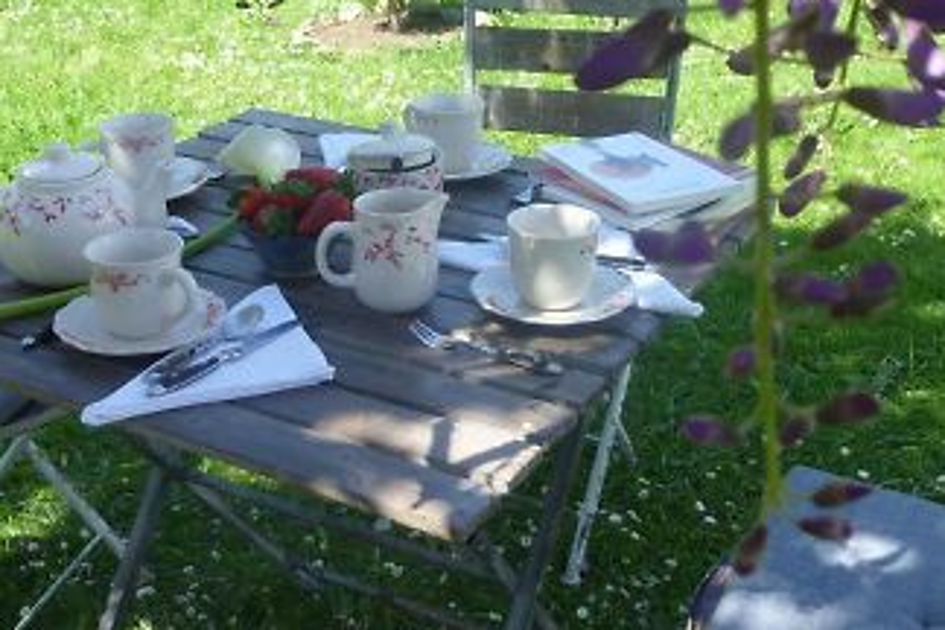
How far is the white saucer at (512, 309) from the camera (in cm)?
199.9
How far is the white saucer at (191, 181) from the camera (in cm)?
253.9
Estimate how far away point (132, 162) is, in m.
2.375
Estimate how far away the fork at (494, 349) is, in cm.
188.8
